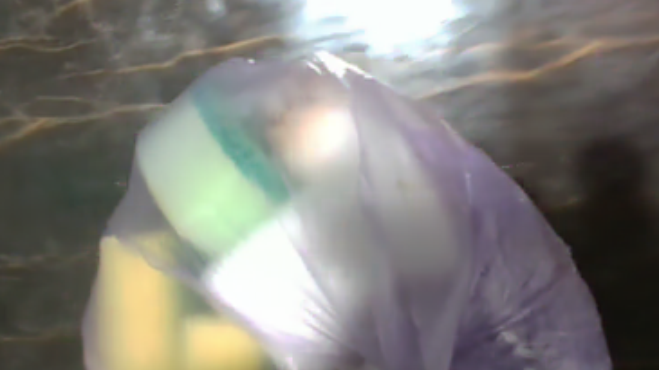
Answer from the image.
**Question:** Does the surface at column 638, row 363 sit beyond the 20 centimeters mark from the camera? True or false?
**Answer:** True.

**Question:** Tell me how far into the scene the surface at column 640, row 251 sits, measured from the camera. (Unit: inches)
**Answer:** The depth is 15.3 inches.

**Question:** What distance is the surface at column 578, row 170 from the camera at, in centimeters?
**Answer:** Its depth is about 38.3 centimeters.

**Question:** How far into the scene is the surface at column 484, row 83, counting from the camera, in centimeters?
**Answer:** Looks like 37.8 centimeters.

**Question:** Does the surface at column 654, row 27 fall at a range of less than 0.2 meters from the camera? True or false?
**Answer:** False.

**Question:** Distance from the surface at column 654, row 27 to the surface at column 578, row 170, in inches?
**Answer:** It's about 2.7 inches.

